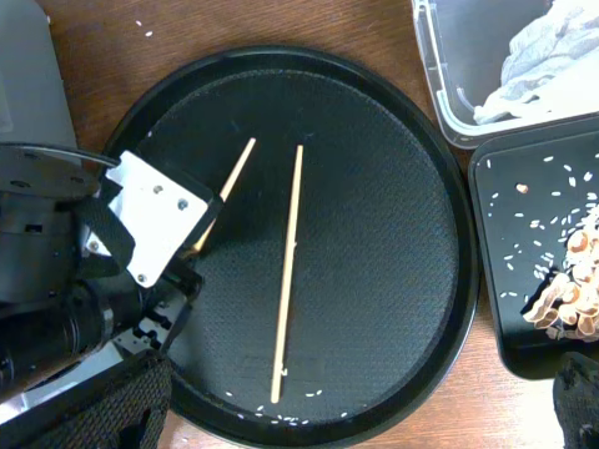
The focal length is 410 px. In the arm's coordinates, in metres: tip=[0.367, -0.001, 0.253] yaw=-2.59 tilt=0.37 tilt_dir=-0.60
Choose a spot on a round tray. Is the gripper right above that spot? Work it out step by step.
Round tray: at (386, 260)
Going straight down, the gripper lands at: (408, 236)
Offset right in the picture: about -0.019 m
Offset up in the picture: about -0.021 m
Picture right, in the arm's axes = (cos(yaw), sin(yaw)) = (cos(-2.59), sin(-2.59)) = (-0.852, -0.524)
Picture up, in the arm's axes = (-sin(yaw), cos(yaw)) = (0.524, -0.852)
Move = offset right * picture right + offset up * picture up = -0.019 * (-0.852, -0.524) + (-0.021) * (0.524, -0.852) = (0.005, 0.028) m
New position = tip + move = (0.367, -0.001) + (0.005, 0.028) = (0.372, 0.027) m
Length of the move = sqrt(0.005^2 + 0.028^2) = 0.028 m
Lined up (within 0.02 m)? 0.028 >= 0.02, so no
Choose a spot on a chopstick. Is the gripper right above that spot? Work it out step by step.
Chopstick: at (297, 164)
Going straight down, the gripper lands at: (408, 236)
Offset right in the picture: about -0.097 m
Offset up in the picture: about 0.062 m
Picture right, in the arm's axes = (cos(yaw), sin(yaw)) = (cos(-2.59), sin(-2.59)) = (-0.852, -0.524)
Picture up, in the arm's axes = (-sin(yaw), cos(yaw)) = (0.524, -0.852)
Move = offset right * picture right + offset up * picture up = -0.097 * (-0.852, -0.524) + 0.062 * (0.524, -0.852) = (0.115, -0.002) m
New position = tip + move = (0.367, -0.001) + (0.115, -0.002) = (0.482, -0.003) m
Length of the move = sqrt(0.115^2 + (-0.002)^2) = 0.115 m
Lined up (within 0.02 m)? 0.115 >= 0.02, so no
